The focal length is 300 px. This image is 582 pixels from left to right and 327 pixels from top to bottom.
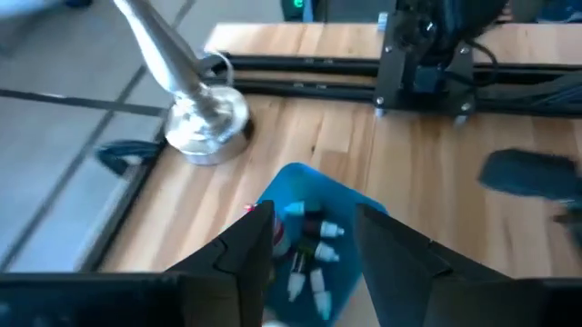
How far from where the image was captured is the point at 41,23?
2.727 metres

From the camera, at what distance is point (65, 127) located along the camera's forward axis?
1.903 meters

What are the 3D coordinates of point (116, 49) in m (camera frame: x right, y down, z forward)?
(-1.385, -0.915, 2.294)

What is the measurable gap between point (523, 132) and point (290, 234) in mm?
323

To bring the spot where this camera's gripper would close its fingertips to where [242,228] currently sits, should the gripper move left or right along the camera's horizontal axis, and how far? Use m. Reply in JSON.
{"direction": "left", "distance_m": 0.024}

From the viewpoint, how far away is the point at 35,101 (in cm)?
211.2

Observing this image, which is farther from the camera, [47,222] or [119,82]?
[119,82]

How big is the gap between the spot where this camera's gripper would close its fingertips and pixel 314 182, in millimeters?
225

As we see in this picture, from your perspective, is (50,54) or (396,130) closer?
(396,130)

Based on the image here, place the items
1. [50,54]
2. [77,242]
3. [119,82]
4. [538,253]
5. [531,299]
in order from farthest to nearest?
[50,54], [119,82], [77,242], [538,253], [531,299]

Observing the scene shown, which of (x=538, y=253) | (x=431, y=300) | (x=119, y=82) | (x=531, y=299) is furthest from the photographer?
(x=119, y=82)

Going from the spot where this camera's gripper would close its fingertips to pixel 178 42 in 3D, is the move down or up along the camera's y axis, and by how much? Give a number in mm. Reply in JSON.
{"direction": "up", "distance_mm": 158}

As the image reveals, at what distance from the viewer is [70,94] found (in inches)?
81.85

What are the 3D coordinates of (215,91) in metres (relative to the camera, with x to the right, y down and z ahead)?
(-0.120, -0.115, 0.455)

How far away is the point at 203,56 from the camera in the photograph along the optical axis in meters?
0.515

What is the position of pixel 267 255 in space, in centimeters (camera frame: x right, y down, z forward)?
(-0.7, 2.6, 8.6)

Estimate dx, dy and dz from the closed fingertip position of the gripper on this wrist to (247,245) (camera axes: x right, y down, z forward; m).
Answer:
(-0.021, 0.000, -0.039)

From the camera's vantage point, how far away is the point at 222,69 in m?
0.510

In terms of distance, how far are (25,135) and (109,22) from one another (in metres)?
1.228

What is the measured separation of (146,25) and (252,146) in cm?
20.7

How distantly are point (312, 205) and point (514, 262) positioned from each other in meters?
0.216

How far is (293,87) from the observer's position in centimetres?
46.8

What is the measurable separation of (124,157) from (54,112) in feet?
6.975

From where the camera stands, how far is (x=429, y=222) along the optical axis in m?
0.334

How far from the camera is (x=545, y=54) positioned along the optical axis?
421mm

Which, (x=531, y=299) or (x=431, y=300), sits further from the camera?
(x=431, y=300)

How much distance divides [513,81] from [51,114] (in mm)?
2539
